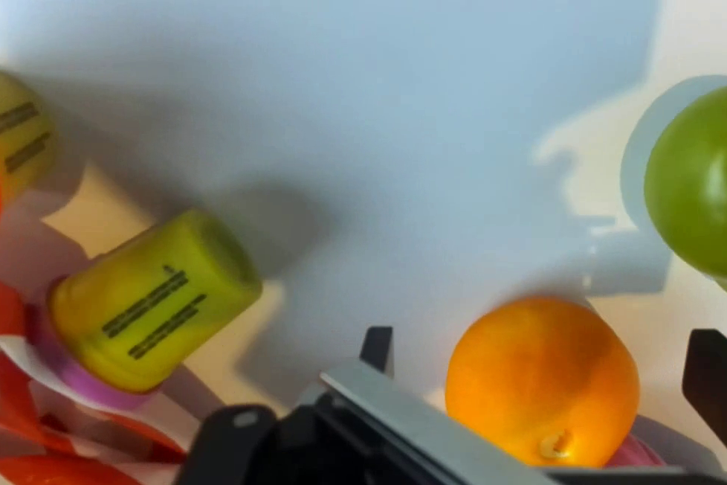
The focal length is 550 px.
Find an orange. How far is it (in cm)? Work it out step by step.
Pixel: (544, 379)
Endpoints: (468, 329), (630, 431)
Apparent size = √((630 − 468)² + (431 − 329)²) = 191 px
Real size ≈ 7.3 cm
Distance = focal length × real size ÷ apparent size = 550 × 7.3 ÷ 191 = 21.0 cm
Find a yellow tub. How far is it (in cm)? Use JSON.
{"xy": [157, 305], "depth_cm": 17.0}
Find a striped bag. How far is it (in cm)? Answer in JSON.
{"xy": [73, 483], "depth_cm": 18.3}
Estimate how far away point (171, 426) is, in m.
0.201
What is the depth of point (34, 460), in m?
0.184
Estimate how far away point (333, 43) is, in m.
0.176
